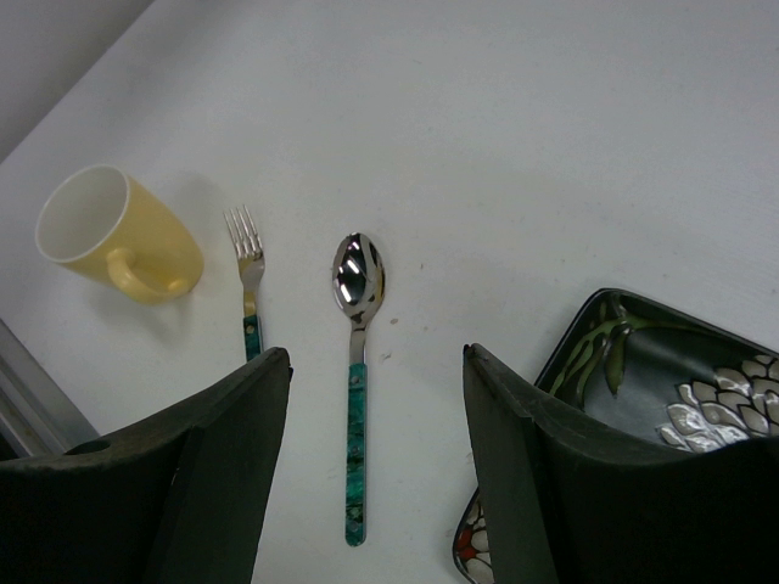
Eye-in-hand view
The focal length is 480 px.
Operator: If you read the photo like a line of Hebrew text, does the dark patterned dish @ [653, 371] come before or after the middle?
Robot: before
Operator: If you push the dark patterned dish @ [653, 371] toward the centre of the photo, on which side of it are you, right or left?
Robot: right
